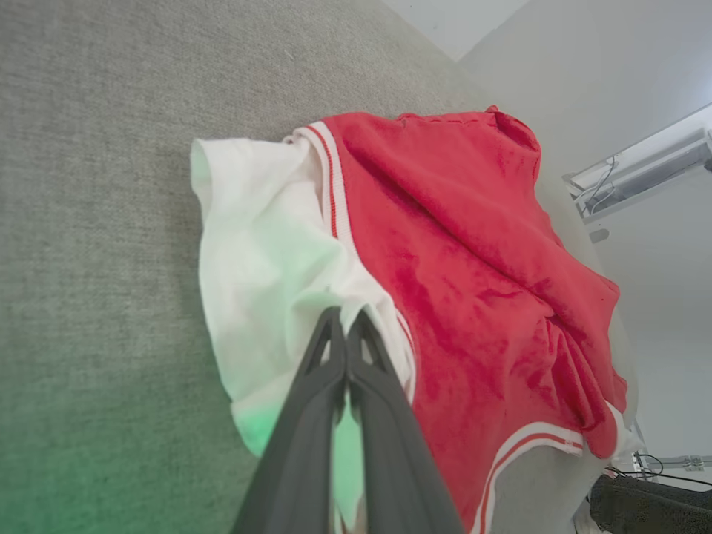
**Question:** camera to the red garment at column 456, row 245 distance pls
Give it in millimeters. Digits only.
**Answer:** 213

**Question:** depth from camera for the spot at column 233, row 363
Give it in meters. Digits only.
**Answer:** 0.11

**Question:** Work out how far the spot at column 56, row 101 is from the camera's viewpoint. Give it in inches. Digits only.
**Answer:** 4

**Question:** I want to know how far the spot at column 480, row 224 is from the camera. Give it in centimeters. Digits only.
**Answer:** 22

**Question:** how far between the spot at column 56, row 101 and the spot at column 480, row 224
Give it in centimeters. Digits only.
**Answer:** 20

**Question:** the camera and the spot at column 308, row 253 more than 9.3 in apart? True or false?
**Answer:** false

